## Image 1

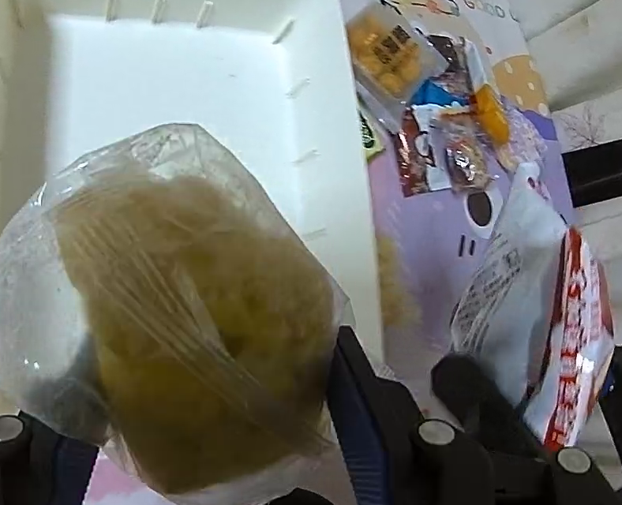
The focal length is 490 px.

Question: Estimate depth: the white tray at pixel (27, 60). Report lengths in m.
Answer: ~0.300m

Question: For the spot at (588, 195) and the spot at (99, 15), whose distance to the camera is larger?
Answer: the spot at (588, 195)

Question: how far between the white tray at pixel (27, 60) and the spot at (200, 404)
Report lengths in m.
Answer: ~0.335m

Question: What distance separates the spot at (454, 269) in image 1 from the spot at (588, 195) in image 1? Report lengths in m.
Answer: ~0.270m

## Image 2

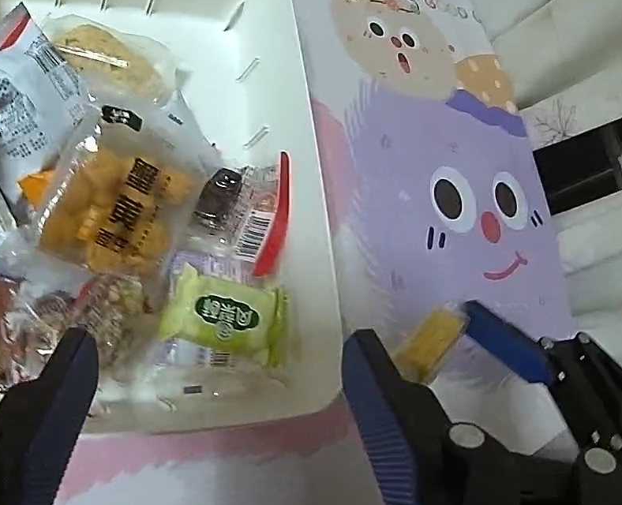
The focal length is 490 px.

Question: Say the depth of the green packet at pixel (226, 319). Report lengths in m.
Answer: ~0.265m

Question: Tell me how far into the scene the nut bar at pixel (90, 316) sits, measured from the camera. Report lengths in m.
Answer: ~0.222m

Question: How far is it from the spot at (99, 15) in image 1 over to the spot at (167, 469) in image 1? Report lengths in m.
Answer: ~0.356m

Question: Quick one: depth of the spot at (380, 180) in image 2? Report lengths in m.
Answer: ~0.425m

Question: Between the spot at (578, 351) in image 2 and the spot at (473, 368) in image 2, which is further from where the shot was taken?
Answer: the spot at (473, 368) in image 2

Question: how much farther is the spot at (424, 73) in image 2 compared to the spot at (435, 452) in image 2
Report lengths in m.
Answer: ~0.415m

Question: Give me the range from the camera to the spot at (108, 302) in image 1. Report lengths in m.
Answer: ~0.079m

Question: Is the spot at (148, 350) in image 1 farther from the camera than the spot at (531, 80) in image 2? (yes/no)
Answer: no

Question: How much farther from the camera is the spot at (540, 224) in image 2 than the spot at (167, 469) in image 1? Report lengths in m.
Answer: 0.455m

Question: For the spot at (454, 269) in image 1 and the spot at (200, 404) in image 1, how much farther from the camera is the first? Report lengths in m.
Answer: ~0.373m

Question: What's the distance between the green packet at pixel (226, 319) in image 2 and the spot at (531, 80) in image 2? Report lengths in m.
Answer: ~0.515m

